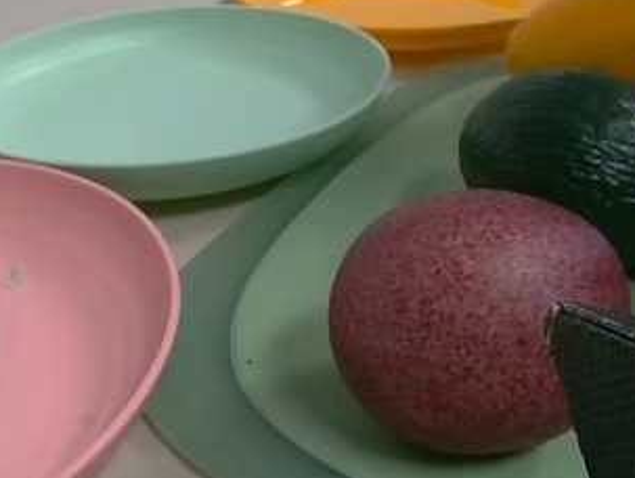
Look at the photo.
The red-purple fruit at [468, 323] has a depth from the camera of 17 centimetres.
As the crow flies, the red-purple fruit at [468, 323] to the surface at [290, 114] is 20 centimetres.
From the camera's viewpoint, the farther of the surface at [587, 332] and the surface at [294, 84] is the surface at [294, 84].
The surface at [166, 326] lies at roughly 19 centimetres from the camera.
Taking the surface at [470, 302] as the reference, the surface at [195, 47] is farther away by 25 centimetres.
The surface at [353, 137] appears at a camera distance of 33 centimetres.
